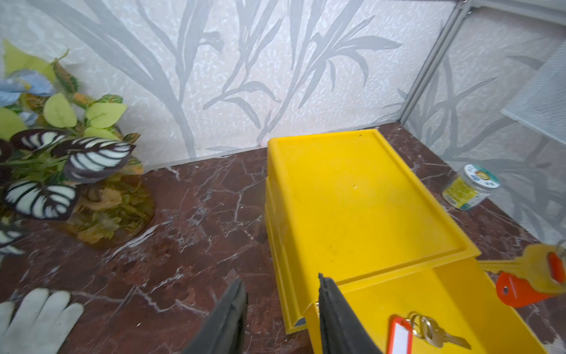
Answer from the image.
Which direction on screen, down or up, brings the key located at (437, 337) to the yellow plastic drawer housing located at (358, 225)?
Up.

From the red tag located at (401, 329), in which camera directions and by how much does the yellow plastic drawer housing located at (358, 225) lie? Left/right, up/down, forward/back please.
Left 4.4 cm / up 10.3 cm / forward 0.5 cm.

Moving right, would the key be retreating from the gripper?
Yes.

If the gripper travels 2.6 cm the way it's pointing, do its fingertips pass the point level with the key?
No.

